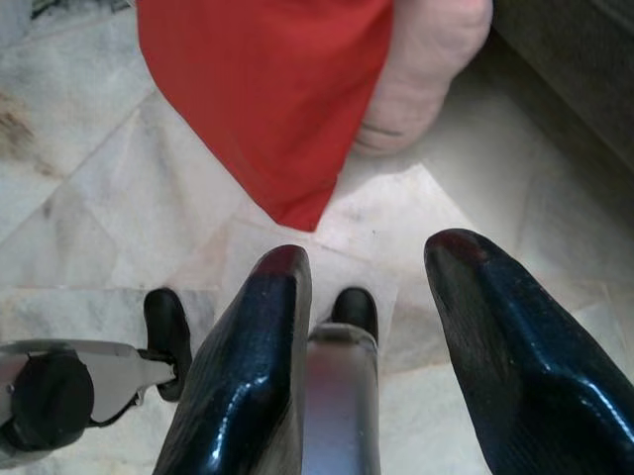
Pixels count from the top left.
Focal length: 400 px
1. What's the depth of the surface at 29,85 in this frame?
775 mm
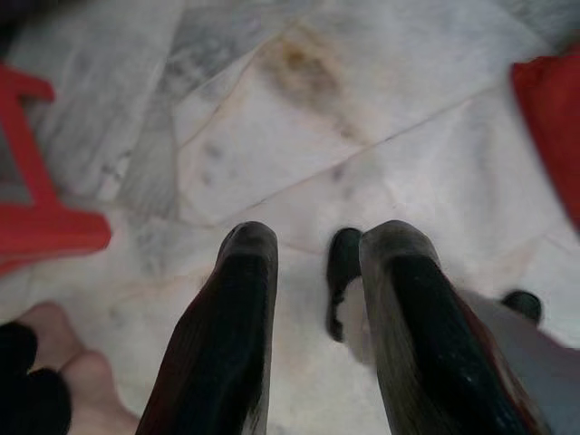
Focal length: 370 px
2. What's the depth of the surface at 323,370 in this frame?
631 mm
